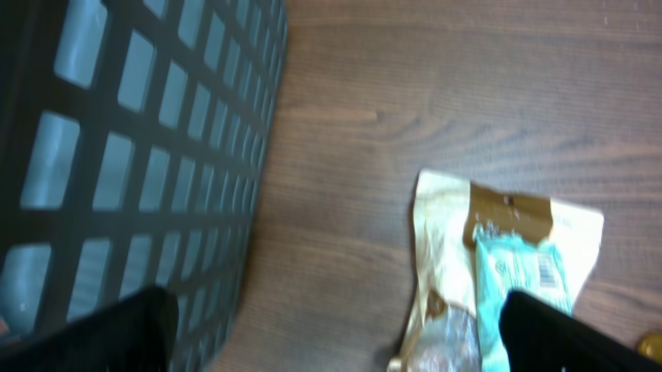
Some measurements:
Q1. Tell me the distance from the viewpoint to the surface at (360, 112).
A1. Roughly 32.0 cm from the viewpoint.

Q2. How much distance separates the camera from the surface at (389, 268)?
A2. The surface at (389, 268) sits about 30.2 cm away.

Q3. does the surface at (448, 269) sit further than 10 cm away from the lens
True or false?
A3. True

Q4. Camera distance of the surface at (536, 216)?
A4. I'd estimate 27.6 cm.

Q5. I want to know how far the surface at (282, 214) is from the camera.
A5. Maybe 32.2 cm.

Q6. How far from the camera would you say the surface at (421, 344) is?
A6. Looks like 25.6 cm.

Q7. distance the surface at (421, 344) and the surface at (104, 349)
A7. 23.6 cm

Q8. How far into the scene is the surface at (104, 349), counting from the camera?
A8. The camera is 7.0 cm from the surface at (104, 349).

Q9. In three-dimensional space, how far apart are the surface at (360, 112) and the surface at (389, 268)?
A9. Roughly 14.6 cm.

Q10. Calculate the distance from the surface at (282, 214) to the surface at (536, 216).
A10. Around 22.1 cm.

